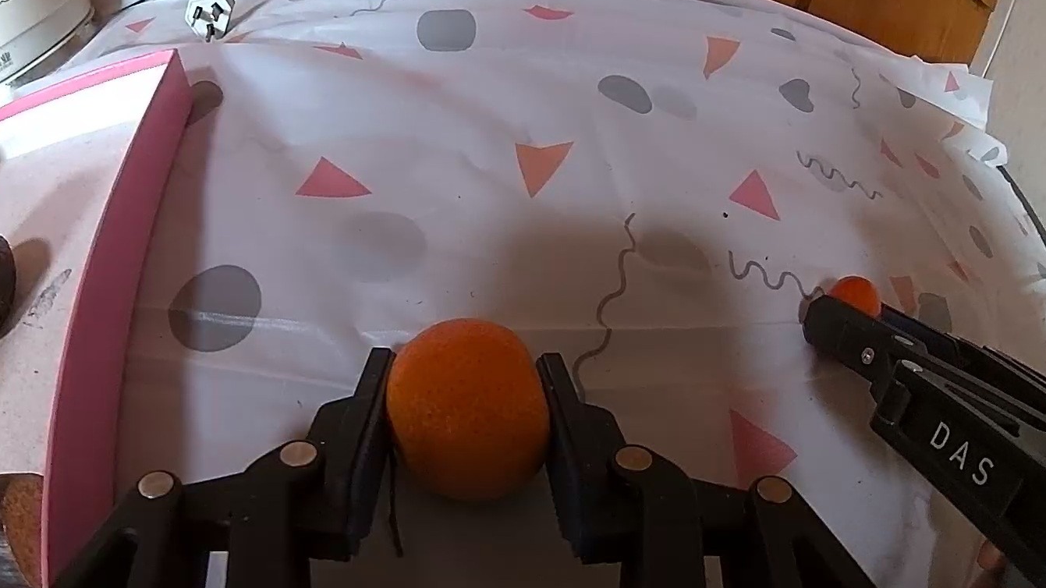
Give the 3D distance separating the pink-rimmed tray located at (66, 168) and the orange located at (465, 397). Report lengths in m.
0.210 m

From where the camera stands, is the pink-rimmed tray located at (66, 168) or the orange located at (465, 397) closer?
the orange

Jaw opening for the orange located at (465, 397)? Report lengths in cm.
3.1 cm

